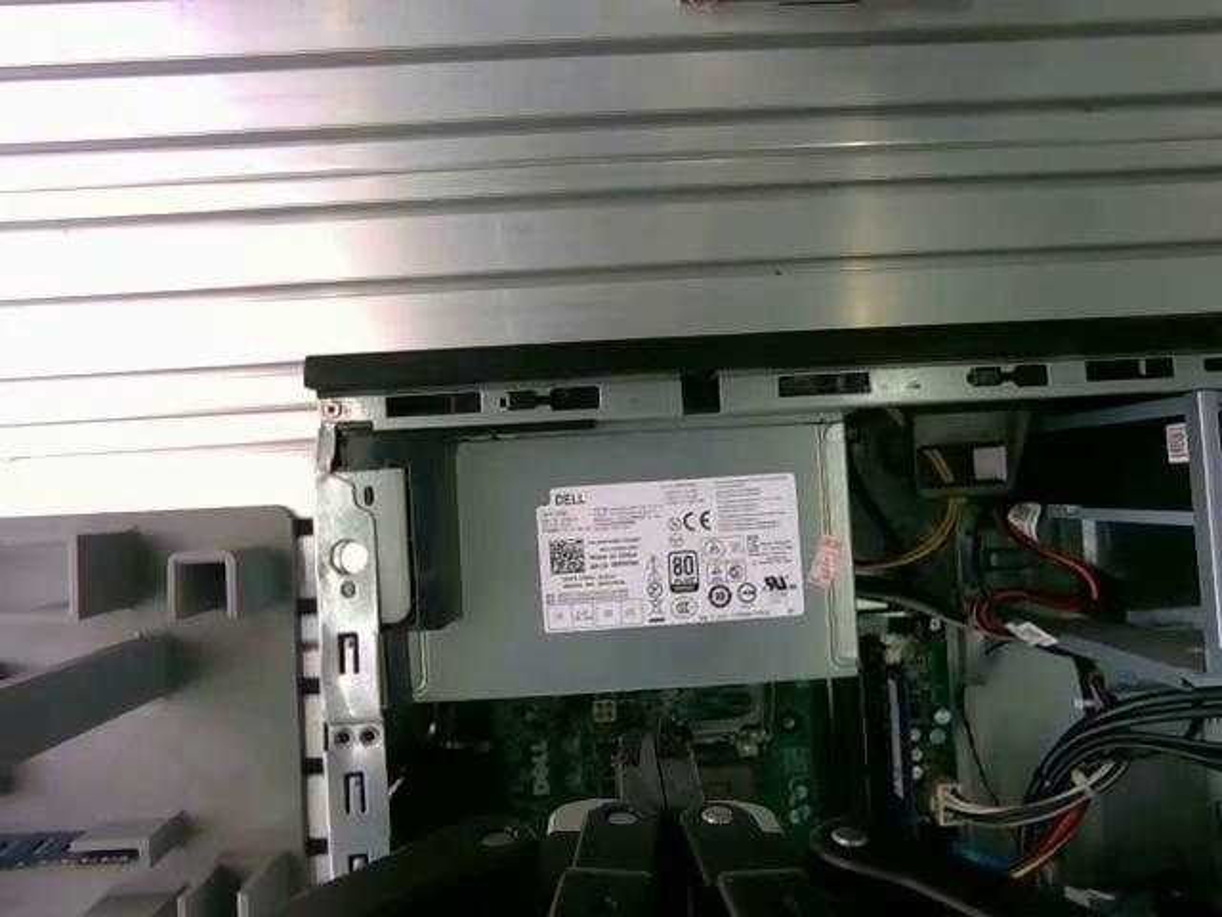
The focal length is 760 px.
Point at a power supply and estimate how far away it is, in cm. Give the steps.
Pixel: (650, 564)
Edges: (461, 569), (825, 548)
Size in the image = √((825 - 461)² + (569 - 548)²) = 365 px
True size ≈ 10.8 cm
Distance from the camera = focal length · true size / size in the image = 760 · 10.8 / 365 = 22.5 cm
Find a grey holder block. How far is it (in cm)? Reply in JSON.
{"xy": [134, 650], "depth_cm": 34.7}
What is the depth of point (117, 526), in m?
0.374
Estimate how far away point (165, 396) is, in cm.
38.1
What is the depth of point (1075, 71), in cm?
39.4
